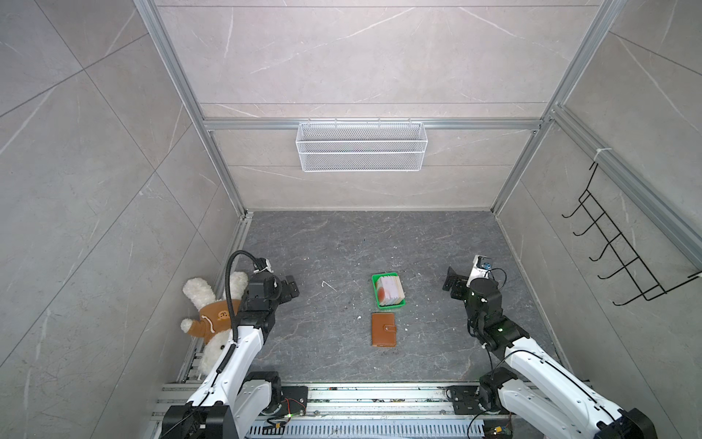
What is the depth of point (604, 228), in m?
0.740
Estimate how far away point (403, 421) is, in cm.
72.1
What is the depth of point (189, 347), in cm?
89.4
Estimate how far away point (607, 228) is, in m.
0.734
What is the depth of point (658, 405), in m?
0.604
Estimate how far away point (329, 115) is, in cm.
92.8
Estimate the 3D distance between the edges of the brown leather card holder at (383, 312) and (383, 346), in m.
0.110
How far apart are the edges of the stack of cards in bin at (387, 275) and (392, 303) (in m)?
0.096
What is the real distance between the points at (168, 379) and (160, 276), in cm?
31.6
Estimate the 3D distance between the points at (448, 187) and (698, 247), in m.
0.752
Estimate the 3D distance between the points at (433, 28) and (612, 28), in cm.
47.7
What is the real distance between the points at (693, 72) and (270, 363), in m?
1.223
